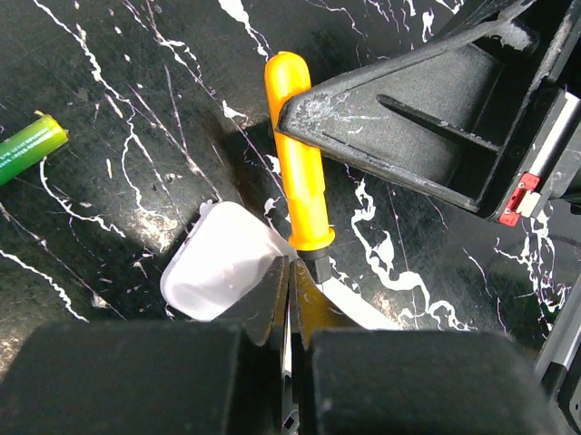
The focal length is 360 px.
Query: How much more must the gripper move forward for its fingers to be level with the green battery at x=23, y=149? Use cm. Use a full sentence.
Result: Depth-wise, along the approach, the green battery at x=23, y=149 lies in front of the fingers by 1.0 cm.
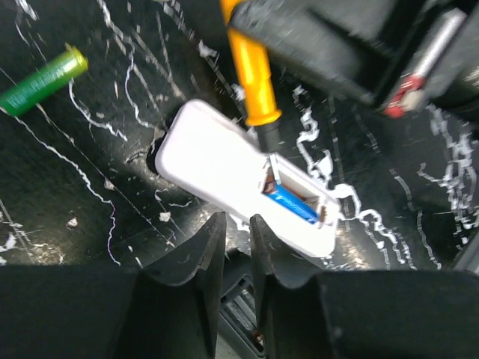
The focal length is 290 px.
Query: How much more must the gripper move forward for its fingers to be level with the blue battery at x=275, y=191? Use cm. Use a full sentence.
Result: Depth-wise, along the approach, the blue battery at x=275, y=191 lies in front of the fingers by 2.7 cm.
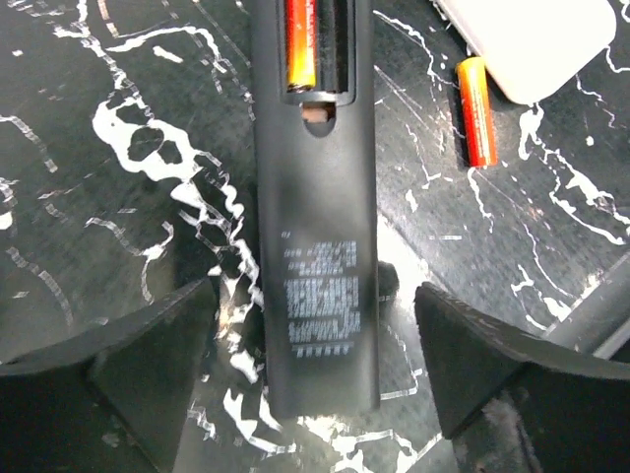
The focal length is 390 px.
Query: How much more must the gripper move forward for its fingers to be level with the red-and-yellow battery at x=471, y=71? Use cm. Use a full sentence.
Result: Depth-wise, along the approach, the red-and-yellow battery at x=471, y=71 lies in front of the fingers by 6.9 cm.
